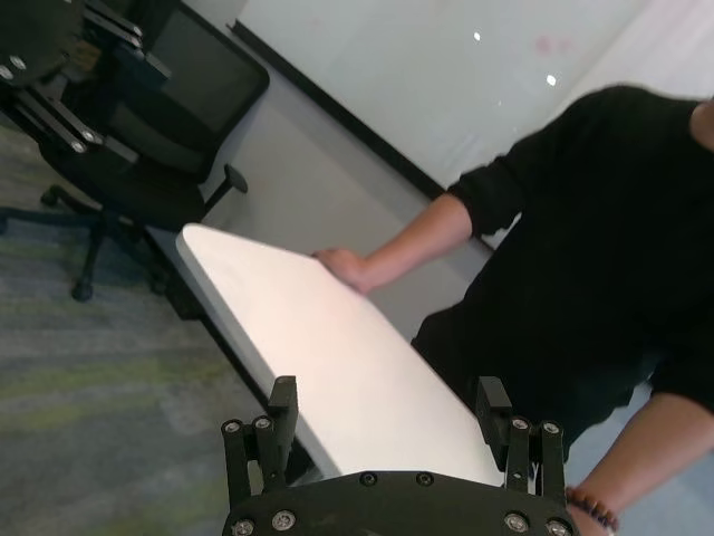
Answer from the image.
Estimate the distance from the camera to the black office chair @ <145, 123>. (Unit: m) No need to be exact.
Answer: 1.6 m
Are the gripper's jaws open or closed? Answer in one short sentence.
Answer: The gripper's jaws are open.
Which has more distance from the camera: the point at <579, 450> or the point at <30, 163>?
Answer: The point at <30, 163>
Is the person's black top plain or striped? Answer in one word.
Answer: Plain
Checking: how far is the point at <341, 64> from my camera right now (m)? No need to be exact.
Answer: 1.5 m
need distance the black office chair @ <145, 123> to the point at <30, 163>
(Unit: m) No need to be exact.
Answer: 0.6 m
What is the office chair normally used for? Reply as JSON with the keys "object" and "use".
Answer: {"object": "office chair", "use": "sitting on"}
